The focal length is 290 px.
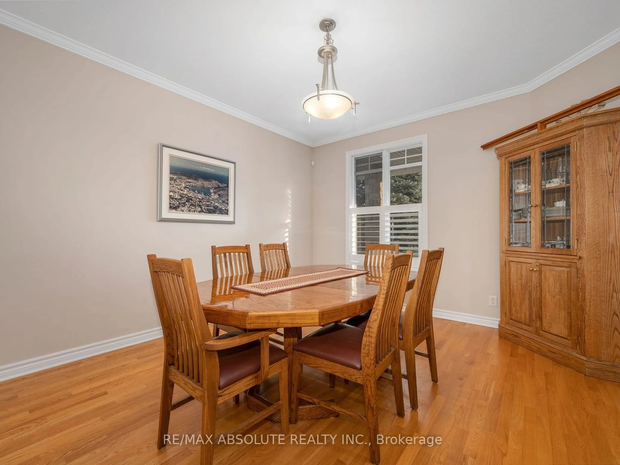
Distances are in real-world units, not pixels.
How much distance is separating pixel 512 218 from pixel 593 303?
0.97 meters

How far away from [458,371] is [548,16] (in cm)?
273

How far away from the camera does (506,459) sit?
1.40 m

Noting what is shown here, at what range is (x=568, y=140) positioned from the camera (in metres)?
2.40

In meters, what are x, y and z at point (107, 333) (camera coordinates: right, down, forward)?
(-1.86, 0.93, 2.63)

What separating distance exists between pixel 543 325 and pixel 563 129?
1649 mm

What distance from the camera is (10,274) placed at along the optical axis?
2.12 m

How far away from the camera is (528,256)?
2712mm

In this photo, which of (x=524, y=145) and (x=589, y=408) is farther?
(x=524, y=145)

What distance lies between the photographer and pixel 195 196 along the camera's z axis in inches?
128

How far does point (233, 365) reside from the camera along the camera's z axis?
1362mm

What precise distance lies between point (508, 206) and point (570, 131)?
792mm

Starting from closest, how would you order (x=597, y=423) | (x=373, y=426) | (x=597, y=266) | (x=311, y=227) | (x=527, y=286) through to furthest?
1. (x=373, y=426)
2. (x=597, y=423)
3. (x=597, y=266)
4. (x=527, y=286)
5. (x=311, y=227)

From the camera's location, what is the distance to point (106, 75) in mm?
2625

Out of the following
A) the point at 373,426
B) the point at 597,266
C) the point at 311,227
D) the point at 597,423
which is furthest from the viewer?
the point at 311,227

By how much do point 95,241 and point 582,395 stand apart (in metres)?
3.87

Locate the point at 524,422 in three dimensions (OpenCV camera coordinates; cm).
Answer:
(121, 107, 168)

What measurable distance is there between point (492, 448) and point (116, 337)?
299 cm

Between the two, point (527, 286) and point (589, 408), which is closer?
point (589, 408)

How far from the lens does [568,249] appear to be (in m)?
2.41

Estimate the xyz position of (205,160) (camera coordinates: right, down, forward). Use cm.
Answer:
(-123, -84, 336)

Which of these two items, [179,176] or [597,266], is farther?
[179,176]

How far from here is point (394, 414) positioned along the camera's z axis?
5.72 feet
